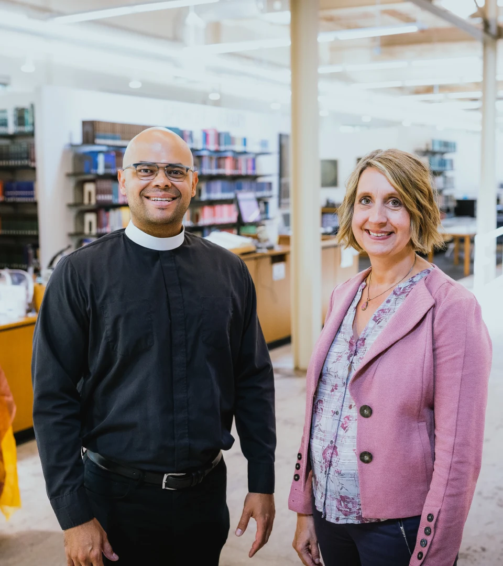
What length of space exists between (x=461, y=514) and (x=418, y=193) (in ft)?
2.24

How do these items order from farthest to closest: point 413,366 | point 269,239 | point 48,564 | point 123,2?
1. point 123,2
2. point 269,239
3. point 48,564
4. point 413,366

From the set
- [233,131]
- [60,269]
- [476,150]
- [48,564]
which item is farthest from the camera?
[476,150]

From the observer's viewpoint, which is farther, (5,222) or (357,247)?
(5,222)

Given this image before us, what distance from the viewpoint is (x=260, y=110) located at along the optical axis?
44.8ft

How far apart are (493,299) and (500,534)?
534cm

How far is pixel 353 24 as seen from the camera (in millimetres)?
10766

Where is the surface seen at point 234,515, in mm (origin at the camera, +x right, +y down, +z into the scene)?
(-85, 1164, 3189)

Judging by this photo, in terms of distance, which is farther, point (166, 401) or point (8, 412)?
point (8, 412)

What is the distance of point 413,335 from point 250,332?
62 centimetres

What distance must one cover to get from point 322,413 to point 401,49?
12.6 metres

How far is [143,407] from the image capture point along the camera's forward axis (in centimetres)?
161

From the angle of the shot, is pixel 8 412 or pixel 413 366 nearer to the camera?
pixel 413 366

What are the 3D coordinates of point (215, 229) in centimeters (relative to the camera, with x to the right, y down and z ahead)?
(-60, -87, 1049)

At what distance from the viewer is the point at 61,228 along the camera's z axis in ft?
28.4

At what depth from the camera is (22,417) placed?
4.05m

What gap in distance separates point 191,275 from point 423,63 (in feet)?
39.4

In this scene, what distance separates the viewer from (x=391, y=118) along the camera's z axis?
687 inches

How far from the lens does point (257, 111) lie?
13.6 m

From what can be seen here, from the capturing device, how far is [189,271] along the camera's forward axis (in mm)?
1724

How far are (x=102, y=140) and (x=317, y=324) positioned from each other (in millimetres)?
4540

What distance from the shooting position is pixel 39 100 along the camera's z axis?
8.32 metres

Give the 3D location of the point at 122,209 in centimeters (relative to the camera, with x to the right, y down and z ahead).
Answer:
(-180, -103, 891)
